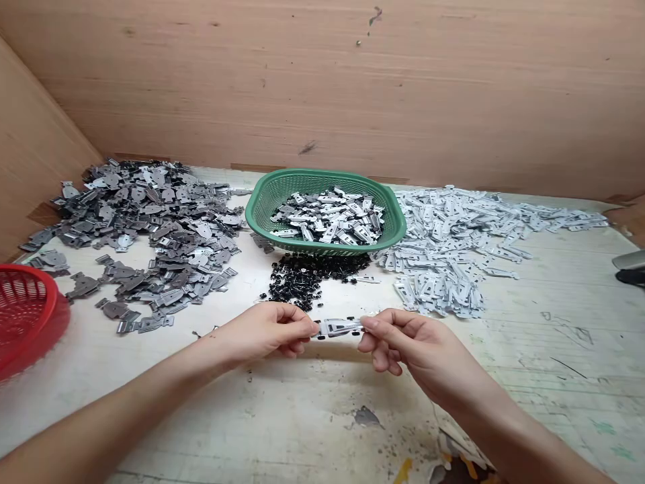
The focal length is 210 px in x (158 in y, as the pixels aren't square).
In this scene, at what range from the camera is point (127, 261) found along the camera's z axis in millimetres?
313

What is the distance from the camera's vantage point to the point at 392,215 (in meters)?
0.412

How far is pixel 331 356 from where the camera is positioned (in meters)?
0.286

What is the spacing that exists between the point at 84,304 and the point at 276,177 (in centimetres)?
43.0

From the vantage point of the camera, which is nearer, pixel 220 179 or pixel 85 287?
pixel 85 287

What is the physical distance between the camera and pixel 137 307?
0.269m

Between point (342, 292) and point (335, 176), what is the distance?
1.071 feet

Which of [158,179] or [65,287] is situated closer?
[65,287]

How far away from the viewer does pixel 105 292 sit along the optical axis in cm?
27.1

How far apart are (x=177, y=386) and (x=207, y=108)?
492 millimetres

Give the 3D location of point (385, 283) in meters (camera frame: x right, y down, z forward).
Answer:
(0.102, 0.091, 0.382)

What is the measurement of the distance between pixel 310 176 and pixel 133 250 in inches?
16.00

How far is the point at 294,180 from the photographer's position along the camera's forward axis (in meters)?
0.475

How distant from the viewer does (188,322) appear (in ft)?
0.893

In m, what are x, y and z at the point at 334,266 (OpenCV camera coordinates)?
(0.019, 0.054, 0.372)

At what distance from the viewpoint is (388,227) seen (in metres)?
0.406

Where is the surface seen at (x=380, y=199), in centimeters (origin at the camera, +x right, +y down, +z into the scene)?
(11.4, -11.6, 46.0)

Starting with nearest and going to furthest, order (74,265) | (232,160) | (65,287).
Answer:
(65,287) → (74,265) → (232,160)

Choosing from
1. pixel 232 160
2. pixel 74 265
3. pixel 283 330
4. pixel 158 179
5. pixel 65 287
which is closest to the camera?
pixel 283 330

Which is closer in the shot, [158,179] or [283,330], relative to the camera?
[283,330]

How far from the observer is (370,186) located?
0.473 metres

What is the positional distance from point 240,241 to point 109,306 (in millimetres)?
231

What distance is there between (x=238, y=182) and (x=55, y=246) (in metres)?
0.381
